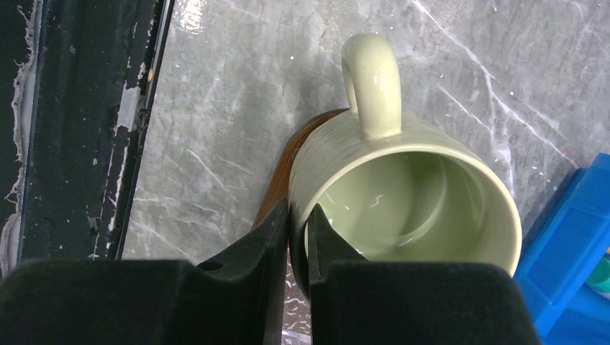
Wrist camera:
**Question:** Which is at a greater distance from the camera, point (309, 157) or point (345, 244)?
**Answer:** point (309, 157)

**Question:** Not the pixel distance, the real one: how far is point (585, 277) from point (290, 137)?
**Answer:** 9.1 inches

**Question:** Could you estimate how far point (484, 184) is from the camera?
**Answer:** 5.0 inches

**Question:** What's the distance from my viewpoint to point (122, 39)?
**Answer:** 7.8 inches

**Question:** How far back from point (43, 24) is point (585, 277) along the optical axis?
**Answer:** 1.2 inches

**Question:** distance from point (309, 157) to point (345, 244)?
**Answer:** 2.6 inches

**Question:** the camera and point (290, 137) more than 10 inches apart?
**Answer:** no

